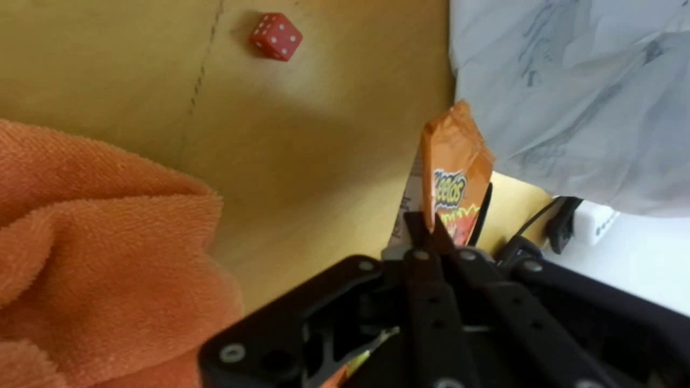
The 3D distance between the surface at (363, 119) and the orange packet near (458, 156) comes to 3.6 inches.
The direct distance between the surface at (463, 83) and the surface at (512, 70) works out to 2.7 inches.
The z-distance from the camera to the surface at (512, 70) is 12.6 inches.
